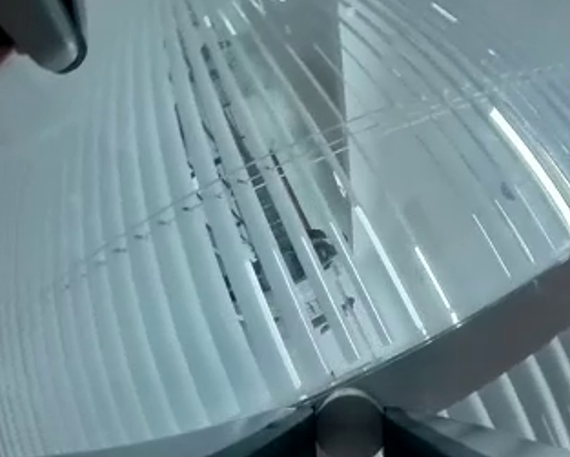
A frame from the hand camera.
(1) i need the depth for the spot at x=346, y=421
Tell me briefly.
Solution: Depth: 9.5 cm.
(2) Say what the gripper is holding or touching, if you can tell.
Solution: Unclear; no grasp is plainly visible.
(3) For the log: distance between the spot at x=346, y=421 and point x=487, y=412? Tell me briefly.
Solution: Close to 8.1 cm.
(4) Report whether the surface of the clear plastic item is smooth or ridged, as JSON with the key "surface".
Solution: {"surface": "ridged"}
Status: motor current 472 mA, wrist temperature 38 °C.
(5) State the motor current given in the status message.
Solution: 472 mA
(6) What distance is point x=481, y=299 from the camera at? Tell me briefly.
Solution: Its depth is about 12.6 cm.
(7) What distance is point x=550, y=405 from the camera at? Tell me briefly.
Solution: 8.8 cm or so.
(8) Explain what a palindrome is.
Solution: A palindrome is a word or phrase that reads the same backwards as forwards, such as "level".
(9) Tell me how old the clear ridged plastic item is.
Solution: Can't tell from the photo.
